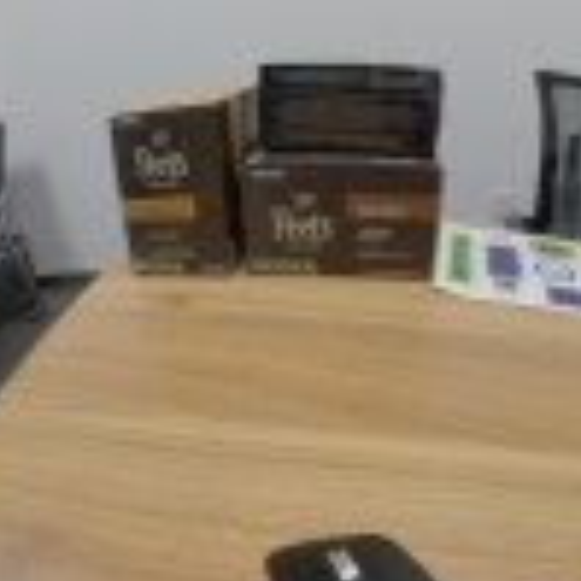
what is distance between the point at (490, 284) and the point at (378, 384)
A) 16cm B) 32cm
Answer: A)
What distance is there between the point at (32, 466) and the point at (231, 20)?
A) 109cm B) 153cm
Answer: B)
Between the point at (178, 472) and the point at (490, 284), which is further from where the shot was taken?
A) the point at (178, 472) B) the point at (490, 284)
Answer: B)
please estimate depth for the point at (32, 466)
A) 40cm B) 26cm C) 62cm
Answer: B)
Depth estimate for the point at (378, 384), please.
A) 93cm B) 164cm C) 30cm D) 53cm
Answer: C)
Work out how much farther the point at (214, 355) lies from the camera than the point at (243, 478) does.
A) 43cm B) 9cm C) 92cm D) 20cm
Answer: B)
What distance separates the point at (231, 20) from the camera?
A) 145cm B) 613cm C) 1257cm D) 299cm
Answer: A)
What distance is there between the point at (178, 472) and the point at (214, 355)?
A) 10cm B) 18cm
Answer: A)
